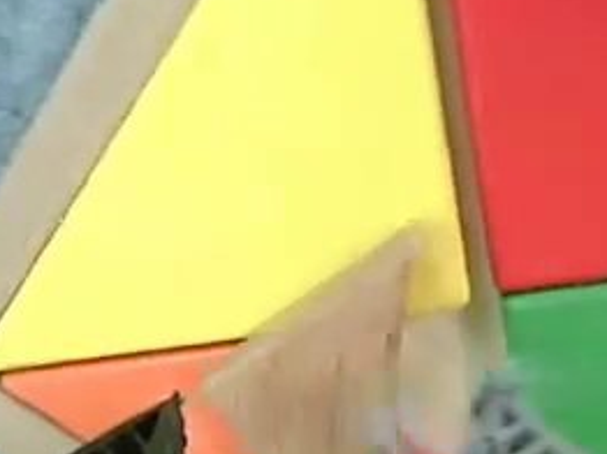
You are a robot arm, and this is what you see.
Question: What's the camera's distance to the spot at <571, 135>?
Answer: 127 millimeters.

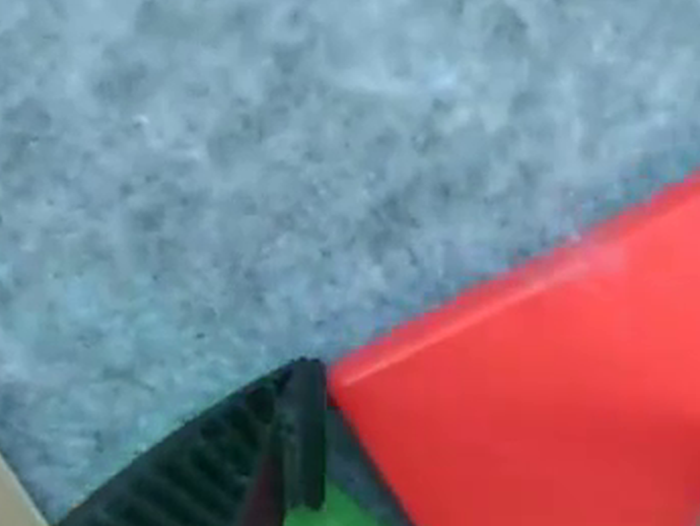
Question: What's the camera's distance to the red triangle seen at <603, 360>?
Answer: 104 millimeters.

